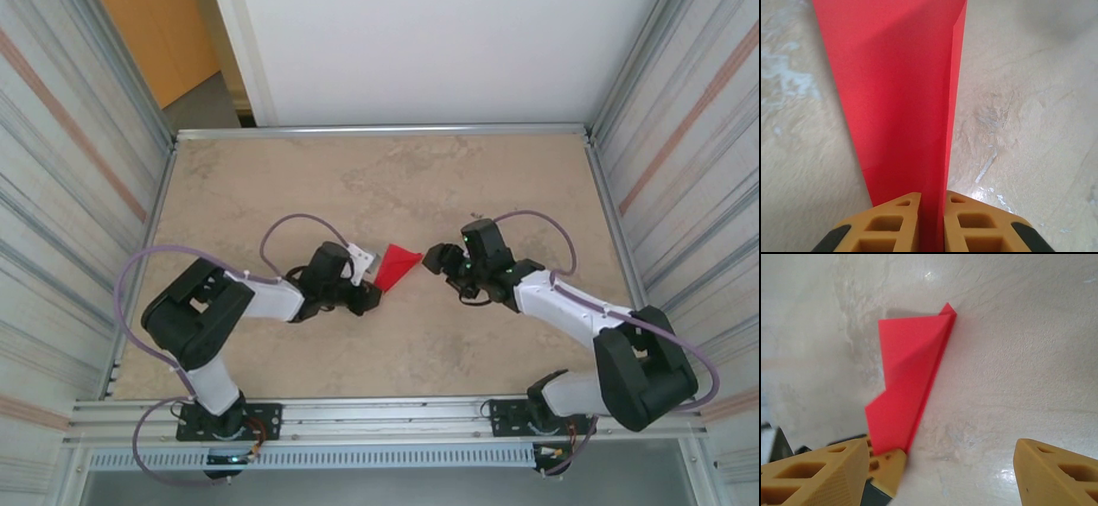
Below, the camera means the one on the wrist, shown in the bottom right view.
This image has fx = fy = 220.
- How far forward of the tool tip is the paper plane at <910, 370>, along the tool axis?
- 10.4 cm or so.
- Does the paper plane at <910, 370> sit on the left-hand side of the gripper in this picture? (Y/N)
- Y
